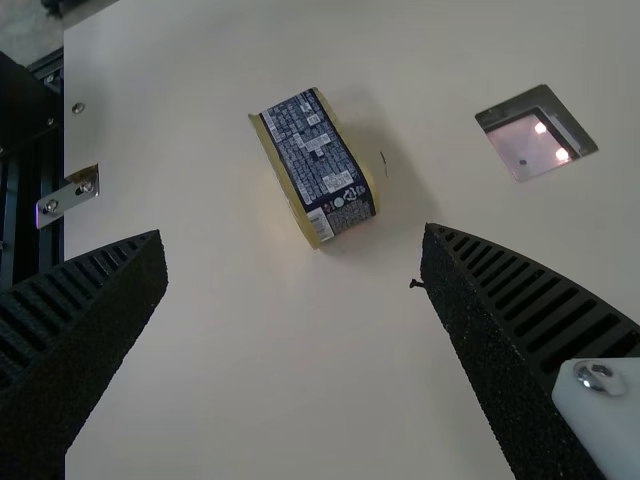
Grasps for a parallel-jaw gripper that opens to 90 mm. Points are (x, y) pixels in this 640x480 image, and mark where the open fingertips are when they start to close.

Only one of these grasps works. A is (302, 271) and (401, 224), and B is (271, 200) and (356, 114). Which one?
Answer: B

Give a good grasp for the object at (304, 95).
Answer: [[273, 193], [367, 143]]

